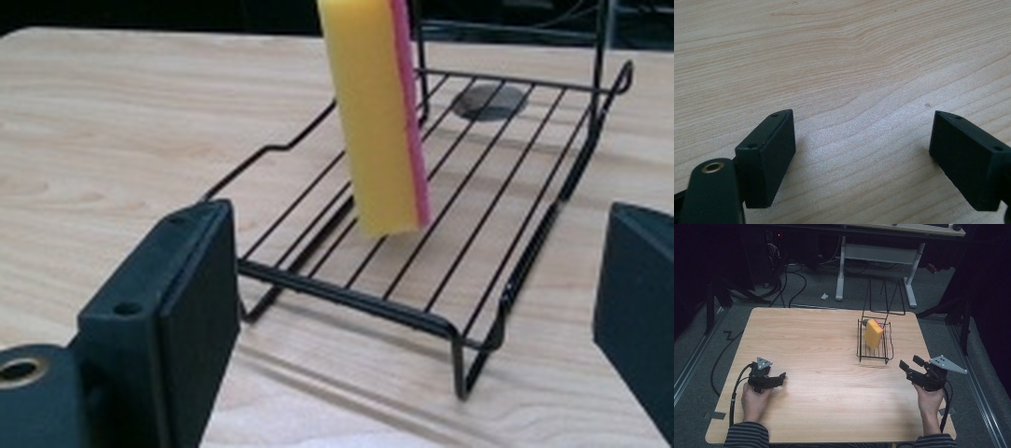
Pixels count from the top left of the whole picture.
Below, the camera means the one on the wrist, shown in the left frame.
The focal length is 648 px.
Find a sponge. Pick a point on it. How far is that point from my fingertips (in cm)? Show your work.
Where the fingertips would meet: pixel (415, 262), depth: about 11.2 cm
Sponge: pixel (375, 78), depth: about 23.3 cm
Forward = object depth - fingertip depth = 23.3 - 11.2 = 12.1 cm
Right of the fingertips: about -0.5 cm
Down from the fingertips: about -5.9 cm
Straight-line distance = sqrt(forward^2 + right^2 + down^2) = sqrt(12.1^2 + (-0.5)^2 + (-5.9)^2) = 13.5 cm
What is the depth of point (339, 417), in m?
0.255
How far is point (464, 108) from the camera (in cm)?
42.2
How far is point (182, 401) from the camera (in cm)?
7.4
